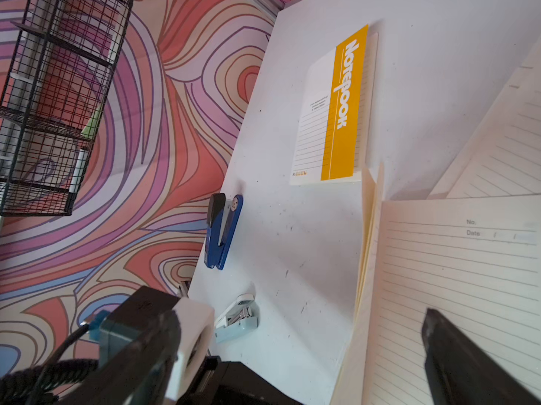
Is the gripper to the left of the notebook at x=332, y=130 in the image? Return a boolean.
true
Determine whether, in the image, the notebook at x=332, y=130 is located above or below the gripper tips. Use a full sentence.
In the image, the notebook at x=332, y=130 is above the gripper tips.
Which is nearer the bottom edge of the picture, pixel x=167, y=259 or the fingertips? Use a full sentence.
The fingertips are closer to the bottom edge than pixel x=167, y=259.
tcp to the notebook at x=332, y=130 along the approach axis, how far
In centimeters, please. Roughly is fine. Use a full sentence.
Along where the gripper points, the separation between its tips and the notebook at x=332, y=130 is 29 centimeters.
